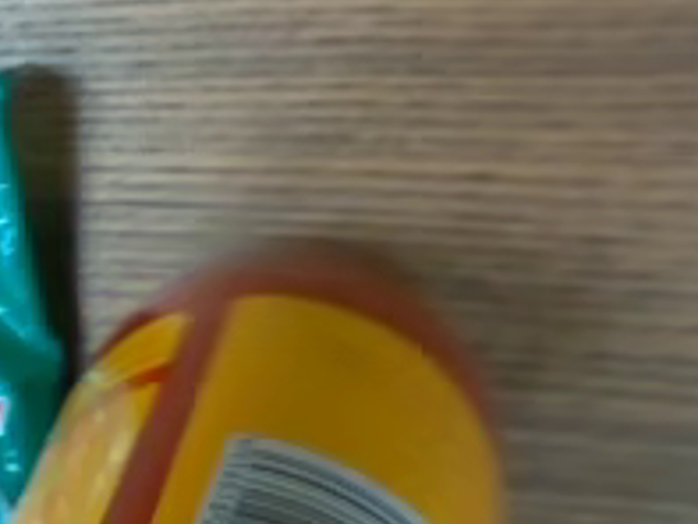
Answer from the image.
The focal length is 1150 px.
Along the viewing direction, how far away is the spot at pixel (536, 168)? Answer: 189 mm
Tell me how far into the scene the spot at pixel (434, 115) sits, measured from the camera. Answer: 188 mm
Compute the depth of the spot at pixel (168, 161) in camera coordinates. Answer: 194 mm
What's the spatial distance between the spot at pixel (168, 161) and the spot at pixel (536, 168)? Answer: 60 mm
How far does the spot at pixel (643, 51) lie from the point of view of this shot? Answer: 184 mm
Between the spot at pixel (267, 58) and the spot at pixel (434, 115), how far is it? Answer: 28 mm
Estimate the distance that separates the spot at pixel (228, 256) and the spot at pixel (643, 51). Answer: 72 mm
